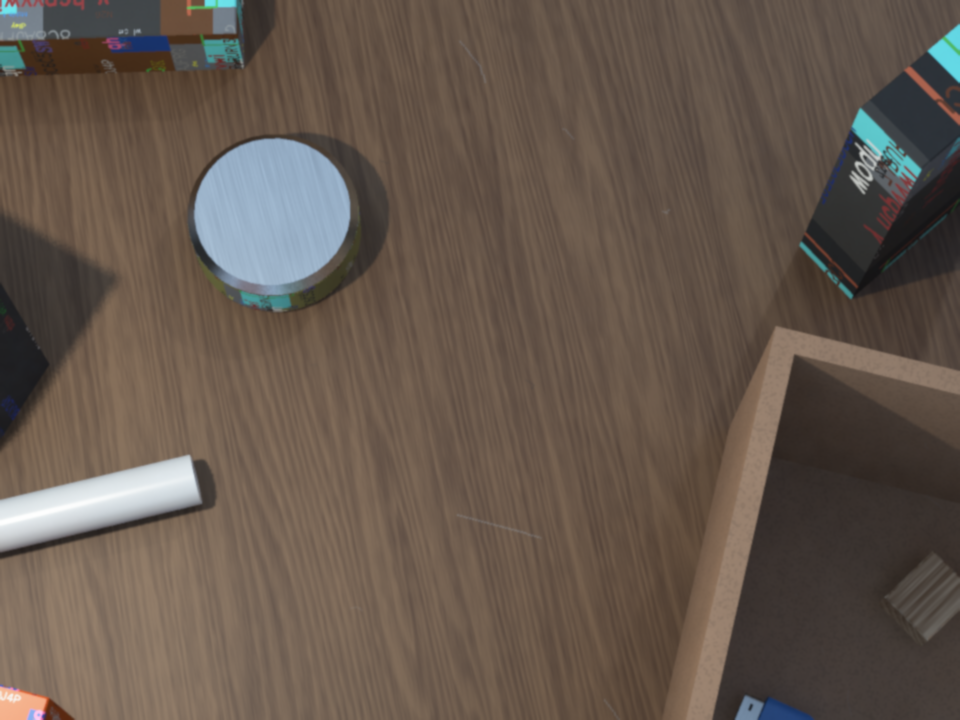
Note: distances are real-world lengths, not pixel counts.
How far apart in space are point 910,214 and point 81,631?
1.452ft

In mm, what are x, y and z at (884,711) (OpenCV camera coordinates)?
(194, 168, 1095)

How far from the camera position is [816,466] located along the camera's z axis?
1.126m

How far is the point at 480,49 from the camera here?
3.914 ft

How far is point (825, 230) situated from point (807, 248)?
1.47 inches

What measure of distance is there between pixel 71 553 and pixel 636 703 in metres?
0.284

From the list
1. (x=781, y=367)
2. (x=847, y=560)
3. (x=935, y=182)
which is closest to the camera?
(x=781, y=367)

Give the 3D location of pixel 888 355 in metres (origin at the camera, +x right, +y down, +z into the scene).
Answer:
(0.173, -0.002, 0.971)

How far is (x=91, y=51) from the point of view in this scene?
3.804 ft

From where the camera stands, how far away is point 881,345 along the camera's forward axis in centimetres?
115.0

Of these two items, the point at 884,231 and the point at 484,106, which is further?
the point at 484,106

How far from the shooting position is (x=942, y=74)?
3.262 feet

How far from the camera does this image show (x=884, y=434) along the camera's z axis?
1.047 metres

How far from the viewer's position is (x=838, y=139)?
1.181m

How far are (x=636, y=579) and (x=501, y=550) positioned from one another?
6.7 cm

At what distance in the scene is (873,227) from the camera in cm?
106.9

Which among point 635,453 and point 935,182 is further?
point 635,453

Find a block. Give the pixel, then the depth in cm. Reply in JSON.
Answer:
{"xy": [925, 598], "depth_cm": 109.2}
